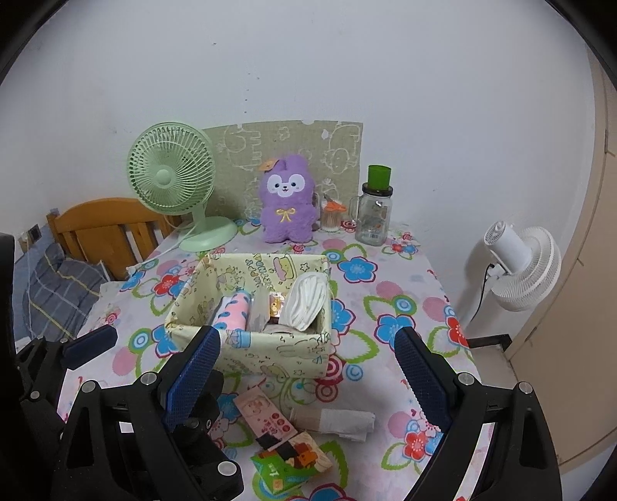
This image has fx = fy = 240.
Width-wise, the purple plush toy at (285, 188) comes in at 0.12m.
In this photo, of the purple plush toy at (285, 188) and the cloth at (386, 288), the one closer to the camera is the cloth.
